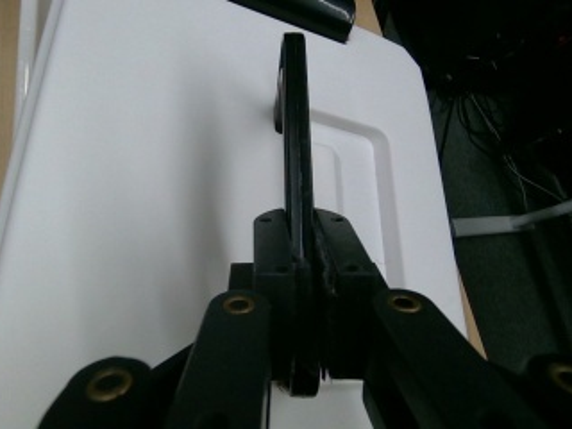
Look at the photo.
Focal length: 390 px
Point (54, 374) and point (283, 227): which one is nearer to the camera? point (283, 227)
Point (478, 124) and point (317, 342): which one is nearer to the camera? point (317, 342)
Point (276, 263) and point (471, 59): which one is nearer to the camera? point (276, 263)
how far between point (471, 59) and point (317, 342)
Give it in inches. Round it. 75
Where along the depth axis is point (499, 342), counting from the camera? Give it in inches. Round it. 55
